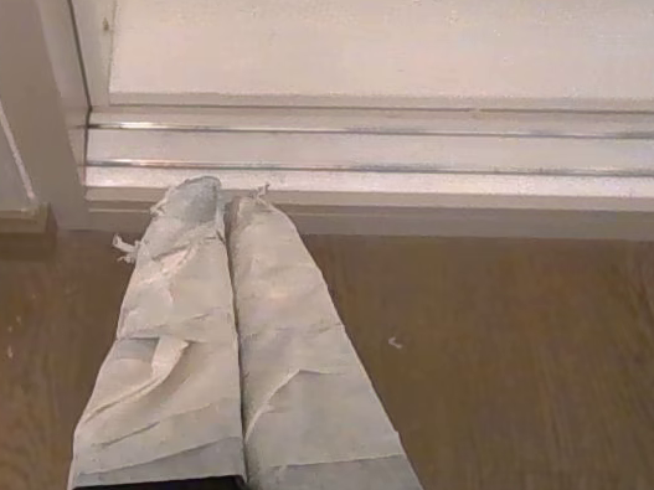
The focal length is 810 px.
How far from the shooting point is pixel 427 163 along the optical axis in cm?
79.1

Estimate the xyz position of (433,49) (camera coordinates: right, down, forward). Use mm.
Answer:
(100, -194, 842)

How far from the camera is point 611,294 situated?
0.840 metres

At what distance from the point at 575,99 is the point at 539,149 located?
6.7 cm

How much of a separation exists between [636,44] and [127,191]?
20.63 inches

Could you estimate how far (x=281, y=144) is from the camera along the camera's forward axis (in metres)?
0.774

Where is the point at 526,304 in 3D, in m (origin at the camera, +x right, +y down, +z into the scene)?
(0.181, 0.057, 0.821)

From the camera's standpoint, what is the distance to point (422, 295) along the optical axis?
80.6 cm

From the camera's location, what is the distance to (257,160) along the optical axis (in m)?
0.764

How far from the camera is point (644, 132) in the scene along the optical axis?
842 mm

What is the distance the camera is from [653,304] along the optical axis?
842mm

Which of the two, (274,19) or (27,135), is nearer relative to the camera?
(27,135)

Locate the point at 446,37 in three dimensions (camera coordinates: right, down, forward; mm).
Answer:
(113, -207, 851)

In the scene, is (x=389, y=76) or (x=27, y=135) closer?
(x=27, y=135)

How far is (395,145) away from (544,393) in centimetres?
26.1

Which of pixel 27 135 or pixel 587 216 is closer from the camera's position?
pixel 27 135

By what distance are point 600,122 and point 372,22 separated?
0.769 ft

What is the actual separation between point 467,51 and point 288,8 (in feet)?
0.596

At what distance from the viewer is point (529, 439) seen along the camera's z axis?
76.2 centimetres

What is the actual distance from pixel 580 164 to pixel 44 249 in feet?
1.672

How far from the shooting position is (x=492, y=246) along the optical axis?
2.763ft
